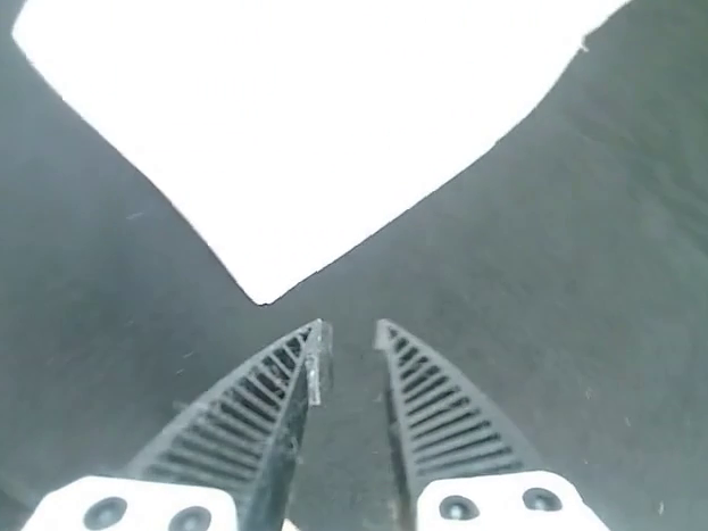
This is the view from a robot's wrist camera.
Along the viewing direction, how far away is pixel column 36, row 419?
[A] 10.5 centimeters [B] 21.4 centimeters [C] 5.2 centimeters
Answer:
[B]
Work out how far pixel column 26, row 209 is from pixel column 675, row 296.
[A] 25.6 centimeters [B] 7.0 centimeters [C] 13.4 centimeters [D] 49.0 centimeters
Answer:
[A]
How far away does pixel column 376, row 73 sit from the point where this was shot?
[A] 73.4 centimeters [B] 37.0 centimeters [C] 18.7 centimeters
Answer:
[C]
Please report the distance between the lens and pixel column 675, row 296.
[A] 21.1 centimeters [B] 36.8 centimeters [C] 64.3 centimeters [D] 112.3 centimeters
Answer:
[A]
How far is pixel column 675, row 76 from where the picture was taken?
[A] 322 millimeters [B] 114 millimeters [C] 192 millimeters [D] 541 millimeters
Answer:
[C]
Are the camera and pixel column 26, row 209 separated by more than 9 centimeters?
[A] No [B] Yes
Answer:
[B]
